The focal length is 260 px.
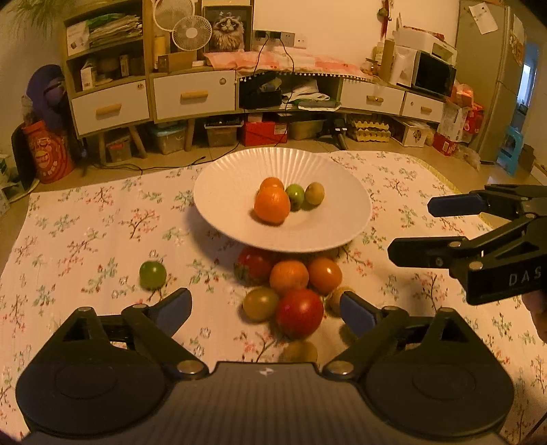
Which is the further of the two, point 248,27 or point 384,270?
point 248,27

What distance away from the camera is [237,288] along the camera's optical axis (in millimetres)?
239

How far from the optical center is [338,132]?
48.51 inches

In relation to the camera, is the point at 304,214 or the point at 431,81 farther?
the point at 431,81

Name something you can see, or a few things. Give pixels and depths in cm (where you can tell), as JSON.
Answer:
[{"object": "yellowish fruit", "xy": [314, 193], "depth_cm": 30.8}, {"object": "single green fruit", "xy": [153, 274], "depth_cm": 22.2}, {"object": "fridge", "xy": [492, 68]}, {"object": "white ribbed plate", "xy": [222, 202], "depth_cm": 29.2}, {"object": "floral cloth", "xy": [85, 240], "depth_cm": 26.3}]

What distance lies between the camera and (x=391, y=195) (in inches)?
14.39

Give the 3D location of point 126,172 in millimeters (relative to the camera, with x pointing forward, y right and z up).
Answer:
(1007, -630, 281)

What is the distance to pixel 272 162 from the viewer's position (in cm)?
36.0

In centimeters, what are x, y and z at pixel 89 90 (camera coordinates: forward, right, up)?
(76.1, -75.3, 61.6)

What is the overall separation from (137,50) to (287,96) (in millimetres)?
753

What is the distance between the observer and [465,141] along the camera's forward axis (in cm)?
144.5

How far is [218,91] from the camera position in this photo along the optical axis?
0.980 meters

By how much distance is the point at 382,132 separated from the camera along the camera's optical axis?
1372 millimetres

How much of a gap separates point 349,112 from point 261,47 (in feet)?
1.950

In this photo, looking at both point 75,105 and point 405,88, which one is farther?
point 405,88

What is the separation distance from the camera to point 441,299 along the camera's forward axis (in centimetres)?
22.6

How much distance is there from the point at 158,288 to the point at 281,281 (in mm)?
121

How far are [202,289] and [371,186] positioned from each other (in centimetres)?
30.1
